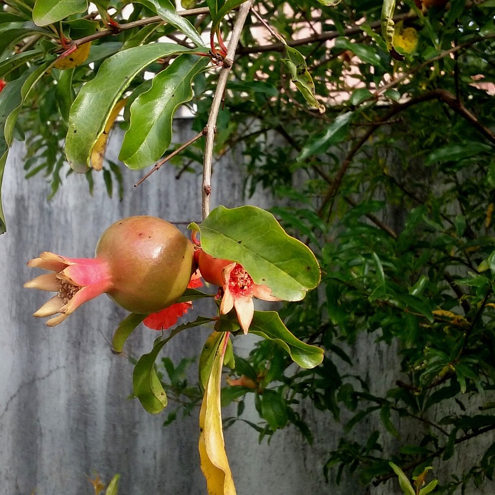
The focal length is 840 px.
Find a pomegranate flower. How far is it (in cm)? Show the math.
Location: (67, 283)
Endpoints: (24, 286), (108, 270)
Apparent size = √((108 - 24)² + (286 - 270)²) = 86 px
Real size ≈ 3.0 cm
Depth = focal length × real size / apparent size = 840 × 3.0 / 86 = 29.3 cm
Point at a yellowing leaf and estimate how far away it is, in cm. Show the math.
Location: (105, 137)
Endpoints: (93, 167), (124, 98)
Apparent size = √((124 - 93)² + (167 - 98)²) = 76 px
Real size ≈ 3.5 cm
Depth = focal length × real size / apparent size = 840 × 3.5 / 76 = 38.7 cm
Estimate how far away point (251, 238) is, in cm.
27.7
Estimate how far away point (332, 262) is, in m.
0.563
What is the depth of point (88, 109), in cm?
30.7
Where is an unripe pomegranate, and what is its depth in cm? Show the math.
Location: (120, 269)
Endpoints: (24, 285), (192, 251)
Apparent size = √((192 - 24)² + (285 - 251)²) = 171 px
Real size ≈ 6.0 cm
Depth = focal length × real size / apparent size = 840 × 6.0 / 171 = 29.5 cm
